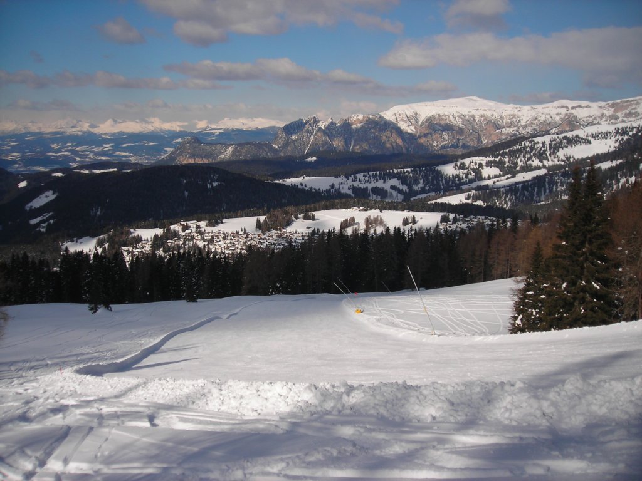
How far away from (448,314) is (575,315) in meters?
13.4

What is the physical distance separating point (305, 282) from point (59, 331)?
143 ft

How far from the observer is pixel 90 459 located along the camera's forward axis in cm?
777

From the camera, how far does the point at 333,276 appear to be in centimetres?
6781

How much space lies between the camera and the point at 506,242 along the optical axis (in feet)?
216

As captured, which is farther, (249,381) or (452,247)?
(452,247)

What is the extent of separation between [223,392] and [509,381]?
25.5 ft

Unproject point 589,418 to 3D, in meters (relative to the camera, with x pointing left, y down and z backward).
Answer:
(-5.18, 3.45, -7.59)

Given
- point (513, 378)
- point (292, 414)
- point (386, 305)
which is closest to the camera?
point (292, 414)

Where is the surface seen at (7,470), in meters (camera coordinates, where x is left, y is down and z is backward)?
(5.97, 4.39, -7.47)

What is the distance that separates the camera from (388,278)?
2734 inches

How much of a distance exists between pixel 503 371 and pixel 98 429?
11.3 metres

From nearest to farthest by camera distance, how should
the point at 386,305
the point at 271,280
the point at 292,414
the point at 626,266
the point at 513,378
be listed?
the point at 292,414 → the point at 513,378 → the point at 626,266 → the point at 386,305 → the point at 271,280

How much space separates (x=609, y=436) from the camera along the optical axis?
6812 millimetres

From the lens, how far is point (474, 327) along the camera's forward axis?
103ft

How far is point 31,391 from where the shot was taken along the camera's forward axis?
511 inches

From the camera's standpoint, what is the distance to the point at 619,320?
24469mm

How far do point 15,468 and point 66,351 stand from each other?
18.4 metres

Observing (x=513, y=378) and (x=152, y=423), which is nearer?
(x=152, y=423)

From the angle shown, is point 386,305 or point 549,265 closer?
point 549,265

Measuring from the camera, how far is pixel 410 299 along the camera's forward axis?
146 feet

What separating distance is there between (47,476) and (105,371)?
11407 mm

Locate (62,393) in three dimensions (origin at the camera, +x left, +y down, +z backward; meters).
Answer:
(8.29, 4.90, -12.58)
